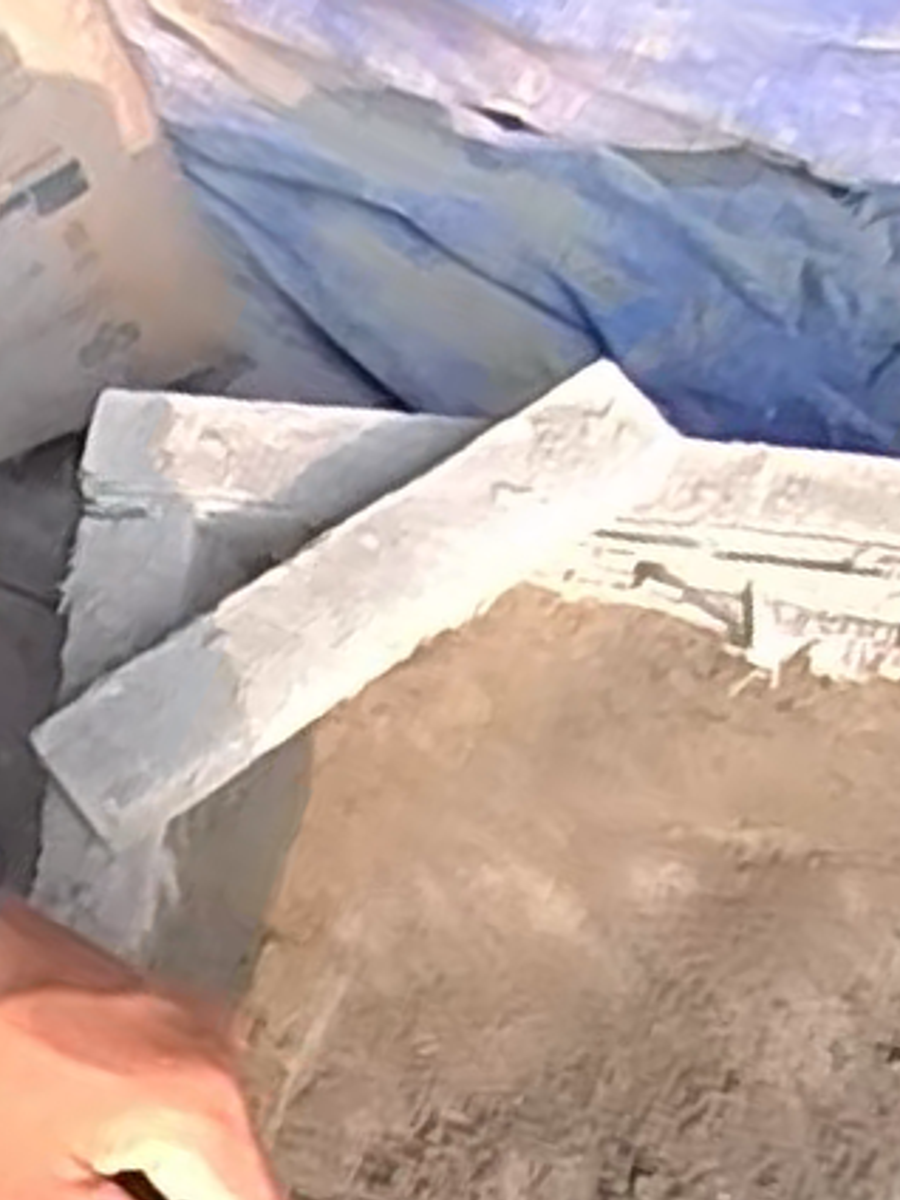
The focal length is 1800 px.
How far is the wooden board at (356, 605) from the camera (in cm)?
69.4
